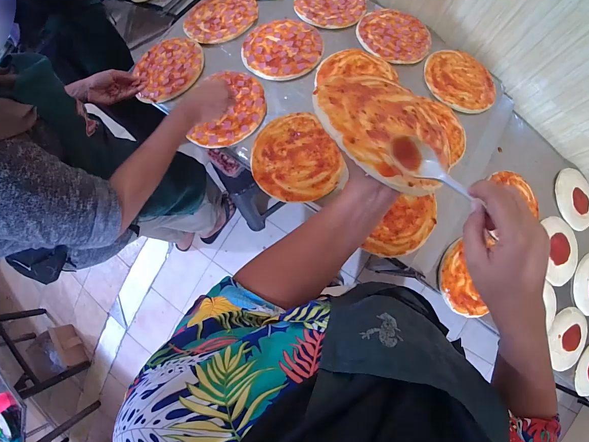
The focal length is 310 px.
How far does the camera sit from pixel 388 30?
2.274 feet

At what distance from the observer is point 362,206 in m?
0.33

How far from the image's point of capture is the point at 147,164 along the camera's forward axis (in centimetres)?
43.3

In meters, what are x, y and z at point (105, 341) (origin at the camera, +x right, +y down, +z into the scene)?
(-1.038, 0.598, 1.336)

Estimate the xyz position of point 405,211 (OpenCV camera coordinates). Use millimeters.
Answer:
(227, -22, 614)

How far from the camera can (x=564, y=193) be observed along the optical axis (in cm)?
66.2

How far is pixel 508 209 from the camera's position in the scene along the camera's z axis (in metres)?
0.20

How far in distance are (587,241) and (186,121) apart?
1.12 m

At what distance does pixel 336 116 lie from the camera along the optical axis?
1.015 feet

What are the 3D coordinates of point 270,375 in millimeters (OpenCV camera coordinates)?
(-21, 106, 198)

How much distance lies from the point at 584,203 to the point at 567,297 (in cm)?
31.5

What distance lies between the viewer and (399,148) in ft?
0.93

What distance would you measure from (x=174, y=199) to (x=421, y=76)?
2.273 feet

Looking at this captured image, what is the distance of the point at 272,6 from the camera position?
0.76m

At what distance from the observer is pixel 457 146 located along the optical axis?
62.1 centimetres

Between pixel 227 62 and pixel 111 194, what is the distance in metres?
0.48

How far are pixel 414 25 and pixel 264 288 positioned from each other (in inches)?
30.67

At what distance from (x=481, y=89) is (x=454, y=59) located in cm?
11.1
